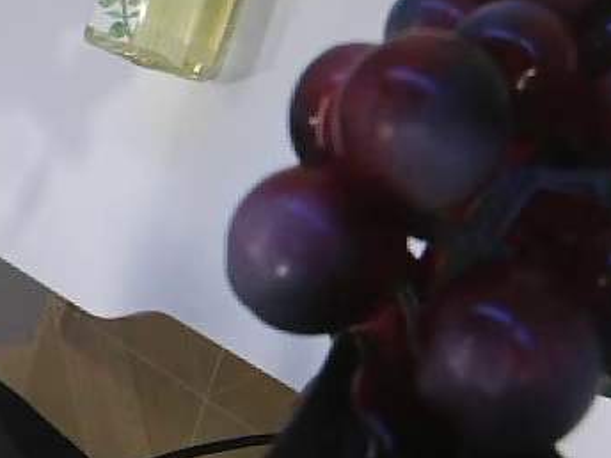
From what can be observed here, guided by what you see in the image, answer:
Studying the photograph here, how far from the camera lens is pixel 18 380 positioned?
1.815 m

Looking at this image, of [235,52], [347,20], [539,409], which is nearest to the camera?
[539,409]

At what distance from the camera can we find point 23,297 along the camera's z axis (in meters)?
1.679

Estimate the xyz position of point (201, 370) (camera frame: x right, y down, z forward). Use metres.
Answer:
(-0.173, 0.238, 1.531)

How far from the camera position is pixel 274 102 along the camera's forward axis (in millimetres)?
496

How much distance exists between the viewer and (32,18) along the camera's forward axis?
24.65 inches

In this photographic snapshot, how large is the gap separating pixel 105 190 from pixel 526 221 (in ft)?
1.656

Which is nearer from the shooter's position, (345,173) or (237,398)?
(345,173)

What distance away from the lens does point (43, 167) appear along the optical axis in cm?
61.2

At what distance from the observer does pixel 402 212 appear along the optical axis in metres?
0.090

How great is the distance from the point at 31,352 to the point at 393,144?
1810 millimetres

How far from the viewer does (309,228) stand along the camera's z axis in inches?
3.48

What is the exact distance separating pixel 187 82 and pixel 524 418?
1.574ft

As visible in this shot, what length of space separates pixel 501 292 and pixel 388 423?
2.1 cm

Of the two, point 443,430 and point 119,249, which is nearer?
point 443,430

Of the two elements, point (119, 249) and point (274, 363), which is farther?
point (119, 249)

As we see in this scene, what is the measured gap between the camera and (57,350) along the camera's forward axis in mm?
1752

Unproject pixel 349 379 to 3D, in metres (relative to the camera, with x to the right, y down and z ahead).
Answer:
(0.005, 0.017, 0.103)

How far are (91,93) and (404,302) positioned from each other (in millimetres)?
521

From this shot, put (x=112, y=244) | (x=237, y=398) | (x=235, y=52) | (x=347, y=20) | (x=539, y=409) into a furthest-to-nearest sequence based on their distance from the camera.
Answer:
(x=237, y=398), (x=112, y=244), (x=235, y=52), (x=347, y=20), (x=539, y=409)

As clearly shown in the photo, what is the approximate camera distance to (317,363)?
46.9 centimetres

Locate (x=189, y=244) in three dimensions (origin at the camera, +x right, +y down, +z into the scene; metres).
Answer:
(-0.068, 0.009, 0.530)
